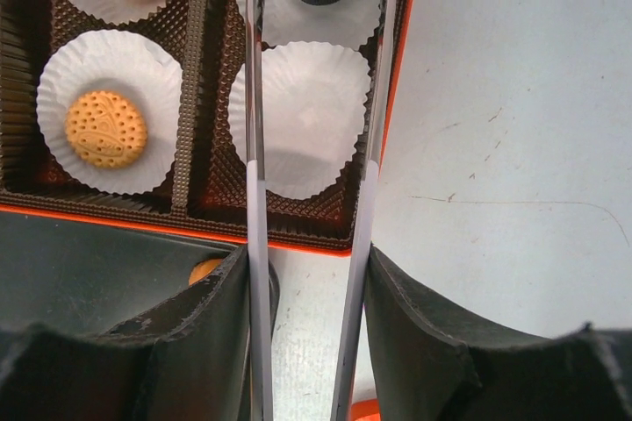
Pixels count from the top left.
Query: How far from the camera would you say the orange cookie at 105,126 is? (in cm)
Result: 23.2
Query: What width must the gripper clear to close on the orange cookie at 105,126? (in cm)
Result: 4.9
